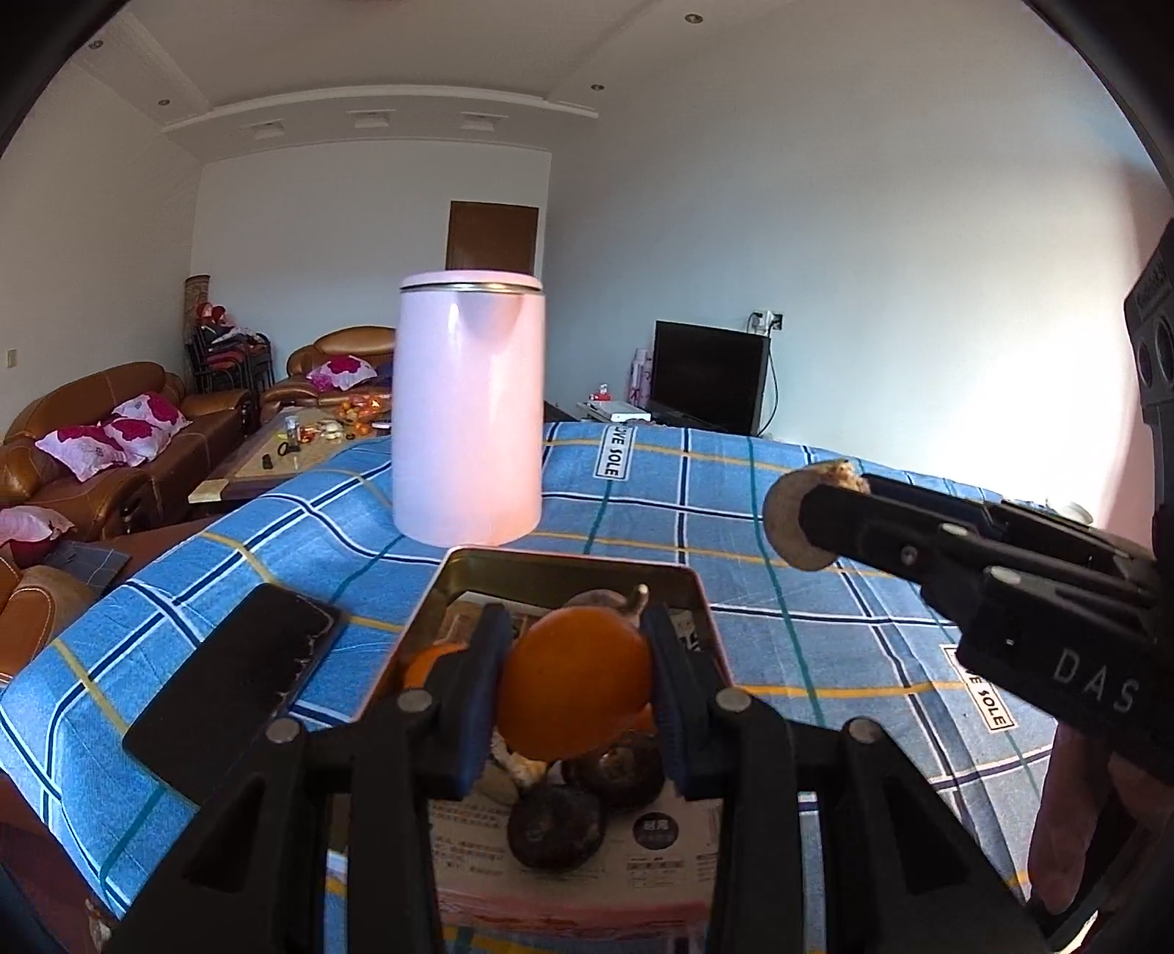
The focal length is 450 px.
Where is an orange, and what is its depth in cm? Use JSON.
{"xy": [577, 677], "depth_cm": 9.1}
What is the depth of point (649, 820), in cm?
15.0
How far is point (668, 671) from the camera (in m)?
0.089
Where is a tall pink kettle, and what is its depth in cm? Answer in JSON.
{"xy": [470, 336], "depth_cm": 29.5}
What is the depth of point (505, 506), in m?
0.364
